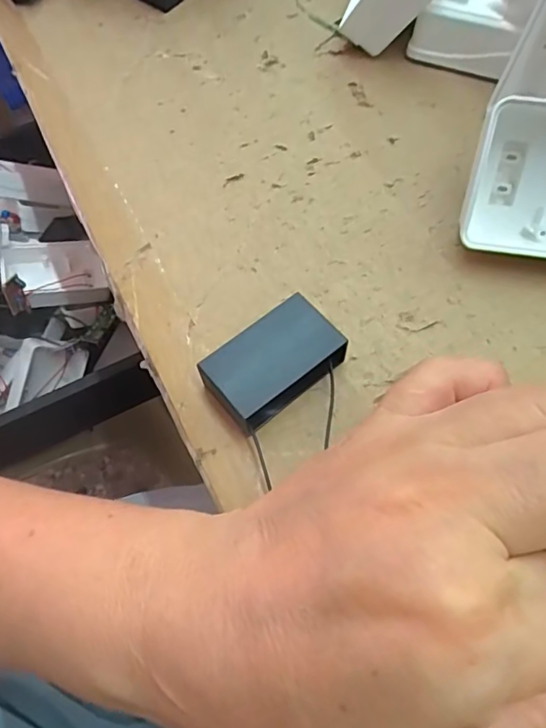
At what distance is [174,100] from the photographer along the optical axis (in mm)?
274

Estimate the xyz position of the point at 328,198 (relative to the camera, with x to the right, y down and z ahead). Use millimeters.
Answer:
(26, -77, 240)

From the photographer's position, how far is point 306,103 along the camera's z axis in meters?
0.267

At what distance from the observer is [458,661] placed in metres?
0.087

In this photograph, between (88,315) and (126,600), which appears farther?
(88,315)

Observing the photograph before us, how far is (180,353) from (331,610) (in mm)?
128

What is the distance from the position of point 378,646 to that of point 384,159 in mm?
220

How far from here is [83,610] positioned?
0.131 metres

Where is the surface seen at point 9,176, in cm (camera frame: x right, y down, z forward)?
(-24.4, -17.4, 48.2)

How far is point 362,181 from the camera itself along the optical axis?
0.246 m

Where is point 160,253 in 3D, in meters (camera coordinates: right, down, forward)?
(-0.049, -0.049, 0.228)

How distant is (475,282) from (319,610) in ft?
0.529

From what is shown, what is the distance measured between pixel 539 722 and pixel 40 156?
23.88 inches

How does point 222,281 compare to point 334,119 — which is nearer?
point 222,281

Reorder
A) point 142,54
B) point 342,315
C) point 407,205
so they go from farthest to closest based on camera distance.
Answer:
point 142,54 → point 407,205 → point 342,315

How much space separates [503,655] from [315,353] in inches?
4.43

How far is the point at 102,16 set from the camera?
0.310 m

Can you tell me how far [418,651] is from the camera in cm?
8.9

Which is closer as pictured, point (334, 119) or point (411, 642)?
point (411, 642)

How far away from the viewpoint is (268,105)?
270mm

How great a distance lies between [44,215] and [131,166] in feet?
0.988

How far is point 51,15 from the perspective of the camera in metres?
0.313

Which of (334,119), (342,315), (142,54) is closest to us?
(342,315)
